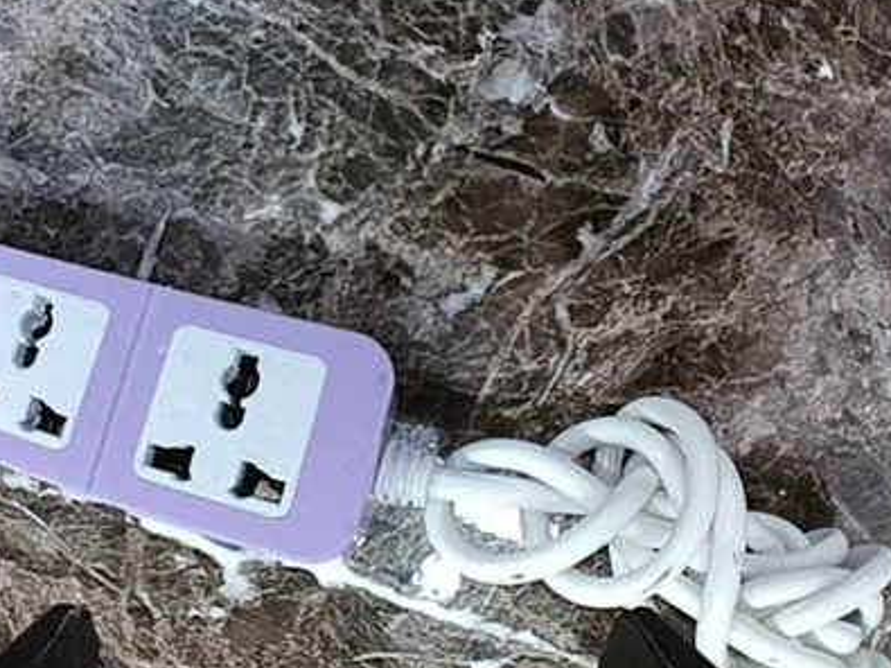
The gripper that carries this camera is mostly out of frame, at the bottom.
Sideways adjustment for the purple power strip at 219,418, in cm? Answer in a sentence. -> The left/right gap between the gripper fingers and the purple power strip at 219,418 measures 2.8 centimetres to the left.
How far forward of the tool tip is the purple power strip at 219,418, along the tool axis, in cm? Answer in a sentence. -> Measured along the approach axis, the fingertips are short of the purple power strip at 219,418 by 6.6 centimetres.
